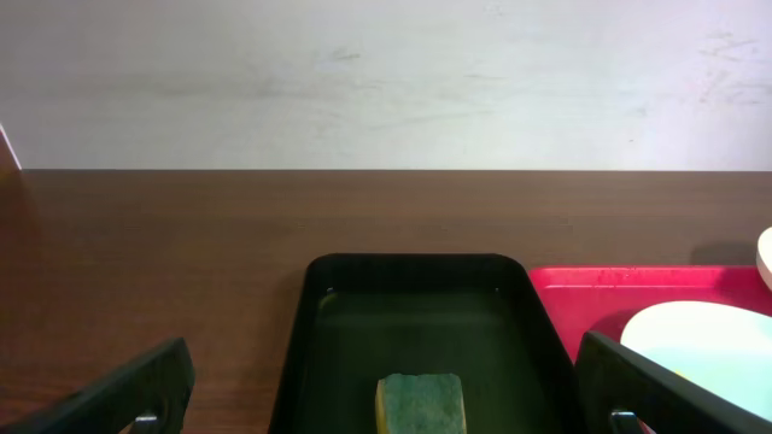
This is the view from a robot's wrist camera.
the sponge at (x=419, y=399) lateral position vs fingertips: Right 2 cm
the sponge at (x=419, y=399) z-depth: 24 cm
the red tray at (x=594, y=295) L/R: Right
